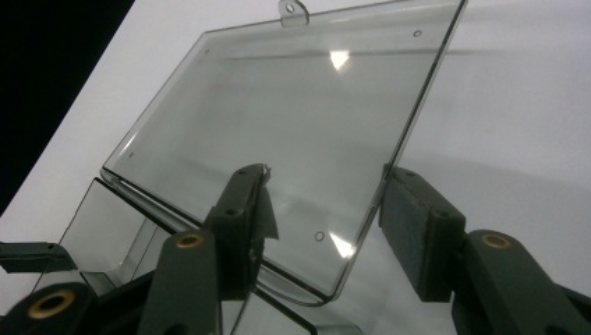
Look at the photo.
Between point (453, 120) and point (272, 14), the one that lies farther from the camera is point (272, 14).
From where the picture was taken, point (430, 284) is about 7 centimeters away.
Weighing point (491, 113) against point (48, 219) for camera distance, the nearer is point (491, 113).
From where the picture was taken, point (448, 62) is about 14 centimeters away.
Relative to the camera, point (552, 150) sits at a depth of 11 centimeters.
